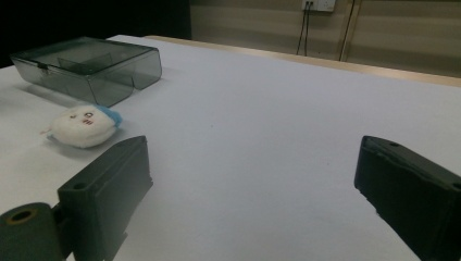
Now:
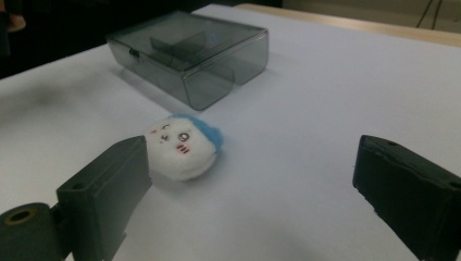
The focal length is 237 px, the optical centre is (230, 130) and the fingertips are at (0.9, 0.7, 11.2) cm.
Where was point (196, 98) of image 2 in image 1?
[102, 99]
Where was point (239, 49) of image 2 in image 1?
[135, 61]
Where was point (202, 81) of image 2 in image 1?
[107, 88]
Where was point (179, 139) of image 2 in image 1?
[85, 116]
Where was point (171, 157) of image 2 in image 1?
[78, 127]
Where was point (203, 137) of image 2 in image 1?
[104, 114]
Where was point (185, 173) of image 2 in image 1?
[90, 138]
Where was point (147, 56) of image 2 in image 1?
[54, 67]
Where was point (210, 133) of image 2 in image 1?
[110, 113]
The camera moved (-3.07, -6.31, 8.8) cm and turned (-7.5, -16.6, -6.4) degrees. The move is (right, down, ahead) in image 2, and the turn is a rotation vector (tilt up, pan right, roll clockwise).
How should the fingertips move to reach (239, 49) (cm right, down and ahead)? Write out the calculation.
Same point in image 1: (135, 61)
Lens distortion: small
Without the rotation = (135, 61) rotated by (7.5, 16.6, 6.4) degrees = (215, 25)
Parallax in x = 215 − 239 = -24 px
Pixels from centre = 215 − 230 = -15 px
Depth = (focal length × move right − pixels from centre × move ahead) / parallax = (237 × (-3.07) − (-15) × 8.8) / (-24) = (-727.59 − (-132)) / (-24) = -595.59 / (-24) = 24.8 cm
Right of the camera = (x − centre x) × depth / focal length = (239 − 230) × 24.8 / 237 = 0.9 cm
Down from the camera = (y − centre y) × depth / focal length = (49 − 130) × 24.8 / 237 = -8.5 cm
Offset = (right, down, depth) − fingertips = (0.9, -8.5, 24.8) − (0.9, 0.7, 11.2) = (0.0, -9.2, 13.6) cm
Would the fingertips close on that exact spot? no
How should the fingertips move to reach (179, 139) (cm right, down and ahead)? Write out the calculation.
Same point in image 1: (85, 116)
Lens distortion: small
Without the rotation = (85, 116) rotated by (7.5, 16.6, 6.4) degrees = (169, 77)
Parallax in y = 77 − 139 = -62 px
Pixels from centre = 77 − 130 = -53 px
Depth = (focal length × move down − pixels from centre × move ahead) / parallax = (237 × (-6.31) − (-53) × 8.8) / (-62) = (-1495.47 − (-466.4)) / (-62) = -1029.07 / (-62) = 16.6 cm
Right of the camera = (x − centre x) × depth / focal length = (179 − 230) × 16.6 / 237 = -3.6 cm
Down from the camera = (y − centre y) × depth / focal length = (139 − 130) × 16.6 / 237 = 0.6 cm
Offset = (right, down, depth) − fingertips = (-3.6, 0.6, 16.6) − (0.9, 0.7, 11.2) = (-4.5, -0.1, 5.4) cm
Would the fingertips close on that exact spot? no
